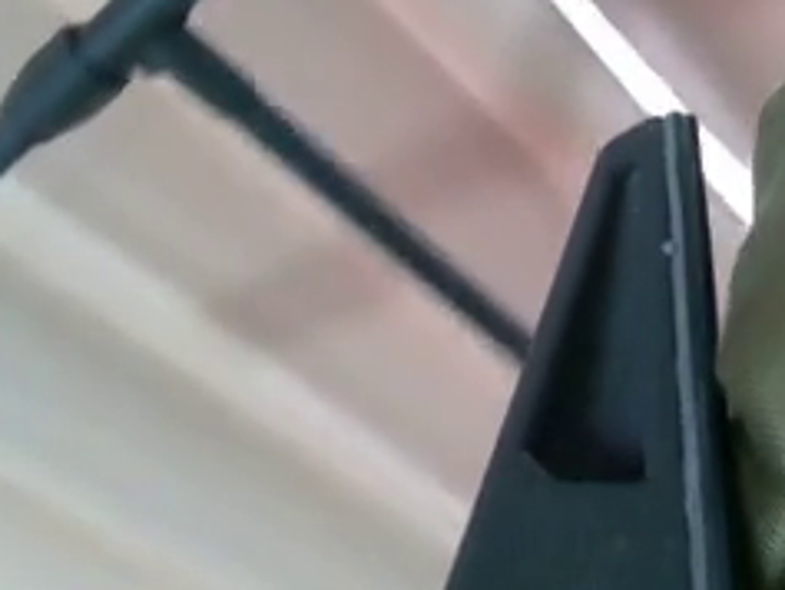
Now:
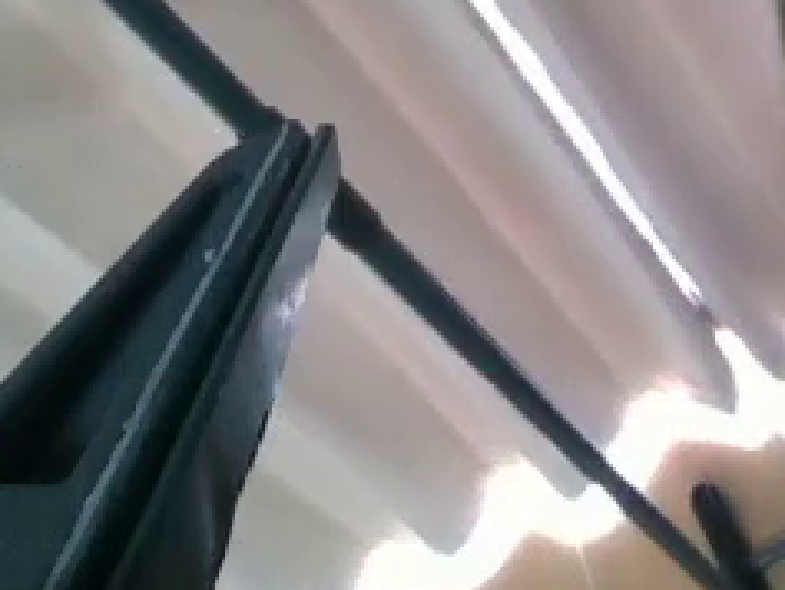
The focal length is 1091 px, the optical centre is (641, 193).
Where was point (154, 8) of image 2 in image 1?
[443, 266]
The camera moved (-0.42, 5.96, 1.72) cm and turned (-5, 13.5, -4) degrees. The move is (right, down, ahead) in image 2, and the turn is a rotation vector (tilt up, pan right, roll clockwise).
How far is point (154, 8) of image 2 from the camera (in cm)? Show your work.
Same point in image 1: (443, 266)
Lens distortion: small
Without the rotation = (443, 266) rotated by (5, -13.5, 4) degrees = (159, 148)
Shift in y = 148 - 8 = 140 px
Pixels from centre = 148 - 193 = -45 px
Depth = (focal length * move down - pixels from centre * move ahead) / shift = (1091 * 5.96 - (-45) * 1.72) / 140 = (6502.36 - (-77.4)) / 140 = 6579.76 / 140 = 47.0 cm
